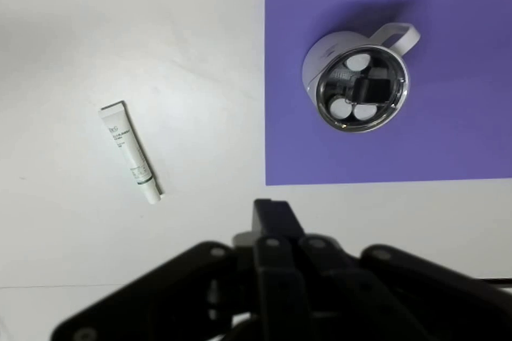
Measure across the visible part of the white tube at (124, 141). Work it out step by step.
Real size ≈ 14.1 cm
Edge pixels: (109, 105), (150, 203)
Size in the image = √((150 - 109)² + (203 - 105)²) = 106 px
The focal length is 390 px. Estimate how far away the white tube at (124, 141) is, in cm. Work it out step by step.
Depth = focal length × real size / size in the image = 390 × 14.1 / 106 = 51.9 cm
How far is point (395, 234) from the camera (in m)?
0.56
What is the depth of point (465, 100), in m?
0.47
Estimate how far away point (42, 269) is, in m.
0.65
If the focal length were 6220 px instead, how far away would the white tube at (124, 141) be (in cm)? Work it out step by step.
Depth = focal length × real size / size in the image = 6220 × 14.1 / 106 = 827.4 cm
